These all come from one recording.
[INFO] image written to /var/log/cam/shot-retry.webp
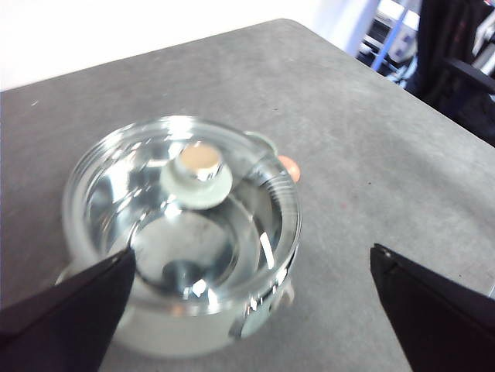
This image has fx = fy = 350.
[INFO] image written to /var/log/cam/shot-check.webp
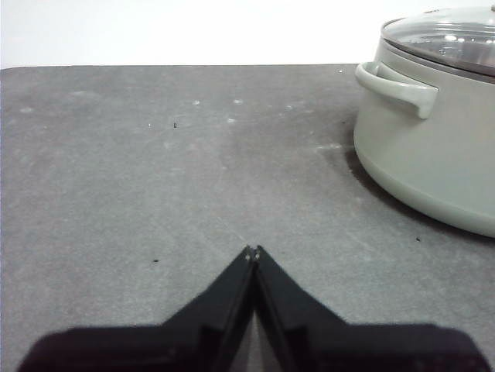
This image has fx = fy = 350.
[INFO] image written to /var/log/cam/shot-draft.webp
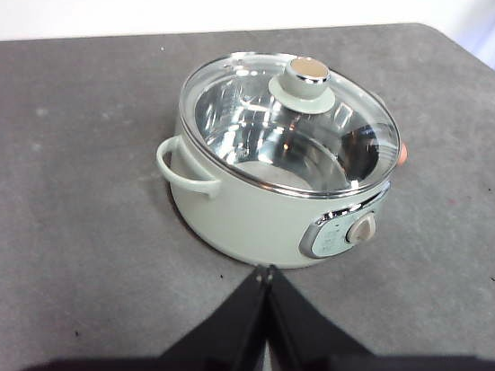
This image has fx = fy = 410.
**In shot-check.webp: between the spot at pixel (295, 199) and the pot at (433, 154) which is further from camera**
The spot at pixel (295, 199).

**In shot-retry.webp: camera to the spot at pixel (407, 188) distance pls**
About 66.7 centimeters.

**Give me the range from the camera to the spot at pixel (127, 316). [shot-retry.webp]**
About 30.6 centimeters.

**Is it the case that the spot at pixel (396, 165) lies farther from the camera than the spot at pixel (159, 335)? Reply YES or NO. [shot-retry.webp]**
YES.

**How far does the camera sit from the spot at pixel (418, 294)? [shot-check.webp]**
About 25.8 centimeters.

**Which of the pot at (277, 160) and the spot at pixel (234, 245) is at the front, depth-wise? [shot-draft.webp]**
The spot at pixel (234, 245).

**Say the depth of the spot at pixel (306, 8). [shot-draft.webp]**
About 92.3 centimeters.

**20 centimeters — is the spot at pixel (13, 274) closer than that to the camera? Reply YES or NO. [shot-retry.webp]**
NO.

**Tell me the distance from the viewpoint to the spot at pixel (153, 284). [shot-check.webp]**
About 25.9 centimeters.

